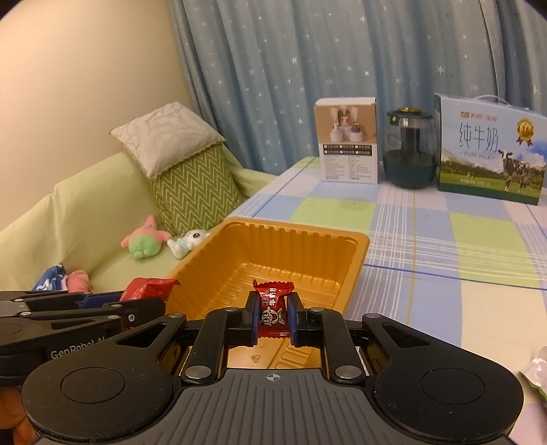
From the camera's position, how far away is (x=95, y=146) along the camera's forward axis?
3.433ft

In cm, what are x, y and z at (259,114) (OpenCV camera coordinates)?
(-6.6, -59.8, 115.4)

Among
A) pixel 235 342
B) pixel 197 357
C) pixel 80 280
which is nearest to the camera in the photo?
pixel 197 357

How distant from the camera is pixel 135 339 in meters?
0.072

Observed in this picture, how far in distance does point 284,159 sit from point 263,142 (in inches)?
5.46

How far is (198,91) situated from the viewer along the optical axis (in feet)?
4.242

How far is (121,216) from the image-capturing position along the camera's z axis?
1068 millimetres

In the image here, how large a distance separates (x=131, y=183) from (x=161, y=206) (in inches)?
7.53

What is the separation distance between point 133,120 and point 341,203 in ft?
3.874

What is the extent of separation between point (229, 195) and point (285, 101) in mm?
519

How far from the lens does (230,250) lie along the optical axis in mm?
381

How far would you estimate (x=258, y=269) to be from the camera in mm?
380

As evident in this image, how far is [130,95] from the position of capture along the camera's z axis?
1.109 meters

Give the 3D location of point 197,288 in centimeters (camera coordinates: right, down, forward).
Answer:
(-10.0, 6.9, 32.7)

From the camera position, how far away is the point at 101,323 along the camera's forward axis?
0.100 m

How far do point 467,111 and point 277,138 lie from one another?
0.952 metres

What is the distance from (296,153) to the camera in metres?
1.156

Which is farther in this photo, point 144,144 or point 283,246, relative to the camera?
point 144,144

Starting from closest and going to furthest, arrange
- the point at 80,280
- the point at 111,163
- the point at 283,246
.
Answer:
1. the point at 283,246
2. the point at 80,280
3. the point at 111,163

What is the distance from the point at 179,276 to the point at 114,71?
4.597 ft

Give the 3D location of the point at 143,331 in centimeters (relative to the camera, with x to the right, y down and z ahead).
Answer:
(-4.5, 3.3, 7.6)

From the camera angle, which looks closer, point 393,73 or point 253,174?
point 393,73
